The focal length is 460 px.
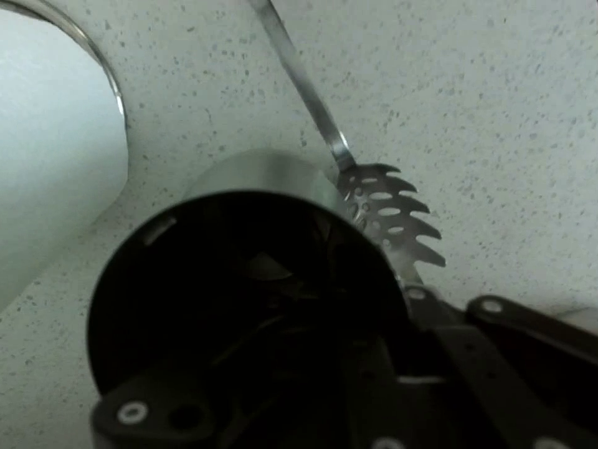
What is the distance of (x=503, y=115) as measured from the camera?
0.299 m

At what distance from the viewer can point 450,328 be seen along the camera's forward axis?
10.7cm

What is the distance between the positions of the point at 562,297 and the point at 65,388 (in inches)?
14.99

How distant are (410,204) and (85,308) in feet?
0.761

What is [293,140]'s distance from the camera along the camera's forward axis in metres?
0.286

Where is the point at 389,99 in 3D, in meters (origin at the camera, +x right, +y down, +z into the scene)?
(0.055, -0.077, 0.285)

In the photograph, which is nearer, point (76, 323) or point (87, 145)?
point (87, 145)

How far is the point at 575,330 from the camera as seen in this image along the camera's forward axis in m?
0.117

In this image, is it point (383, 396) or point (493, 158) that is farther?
point (493, 158)

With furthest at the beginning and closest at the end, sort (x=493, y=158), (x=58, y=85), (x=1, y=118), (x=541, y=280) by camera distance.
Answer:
(x=541, y=280) > (x=493, y=158) > (x=58, y=85) > (x=1, y=118)

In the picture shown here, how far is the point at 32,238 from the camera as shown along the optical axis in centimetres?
15.5

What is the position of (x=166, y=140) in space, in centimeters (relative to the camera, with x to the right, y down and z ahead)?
(-8.1, -5.2, 27.5)

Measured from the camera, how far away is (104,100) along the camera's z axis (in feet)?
0.765

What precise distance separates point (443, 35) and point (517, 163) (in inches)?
3.94

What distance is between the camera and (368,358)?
0.095 meters

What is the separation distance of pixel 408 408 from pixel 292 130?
22.3cm

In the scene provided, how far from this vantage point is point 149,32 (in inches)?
9.93

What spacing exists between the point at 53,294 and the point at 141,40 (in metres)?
0.178

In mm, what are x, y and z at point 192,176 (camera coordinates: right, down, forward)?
(-68, -30, 286)

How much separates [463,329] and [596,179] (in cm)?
27.9

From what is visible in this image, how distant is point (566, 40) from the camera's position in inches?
11.27

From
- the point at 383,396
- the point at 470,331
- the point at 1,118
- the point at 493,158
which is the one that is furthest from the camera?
the point at 493,158

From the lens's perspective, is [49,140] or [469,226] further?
[469,226]
